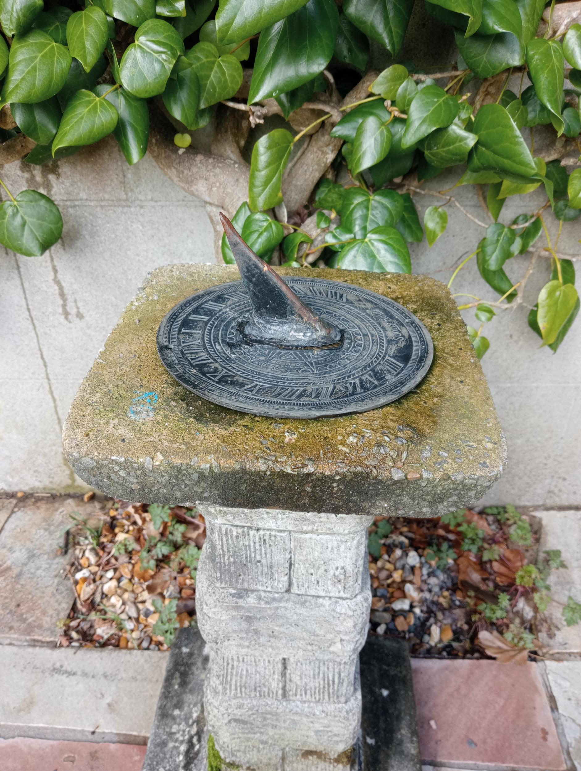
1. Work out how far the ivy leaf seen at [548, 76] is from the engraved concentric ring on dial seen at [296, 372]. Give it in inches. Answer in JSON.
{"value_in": 17}
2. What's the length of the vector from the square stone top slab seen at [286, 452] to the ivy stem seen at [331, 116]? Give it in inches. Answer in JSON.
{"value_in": 19}
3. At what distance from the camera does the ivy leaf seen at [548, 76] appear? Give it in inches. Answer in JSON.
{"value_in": 29}
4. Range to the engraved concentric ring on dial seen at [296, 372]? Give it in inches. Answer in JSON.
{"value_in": 23}
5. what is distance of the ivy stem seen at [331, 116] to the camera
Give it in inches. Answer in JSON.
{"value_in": 33}
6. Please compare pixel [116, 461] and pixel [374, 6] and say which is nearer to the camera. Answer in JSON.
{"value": "pixel [116, 461]"}
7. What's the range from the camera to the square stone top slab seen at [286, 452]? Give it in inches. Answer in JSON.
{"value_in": 21}
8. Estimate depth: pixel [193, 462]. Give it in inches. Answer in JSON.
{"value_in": 21}
